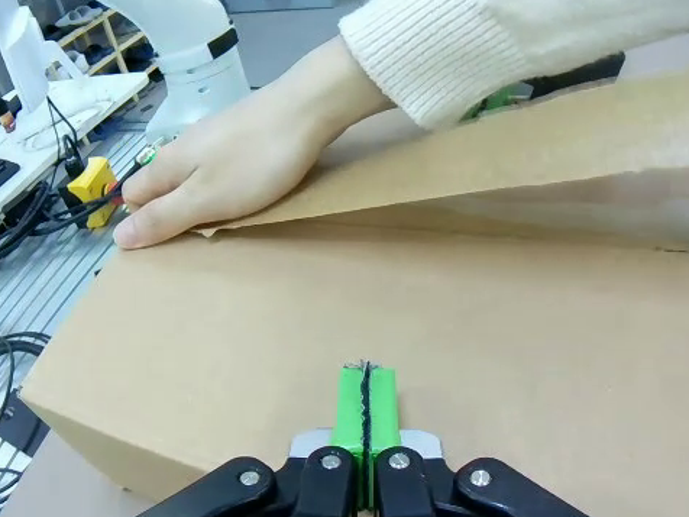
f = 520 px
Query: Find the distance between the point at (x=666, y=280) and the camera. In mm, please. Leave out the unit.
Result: 179
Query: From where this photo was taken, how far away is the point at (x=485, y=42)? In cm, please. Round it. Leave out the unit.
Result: 20
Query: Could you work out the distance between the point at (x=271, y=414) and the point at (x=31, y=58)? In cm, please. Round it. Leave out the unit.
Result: 82
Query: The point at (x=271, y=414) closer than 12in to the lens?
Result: yes
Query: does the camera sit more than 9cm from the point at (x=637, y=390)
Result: yes
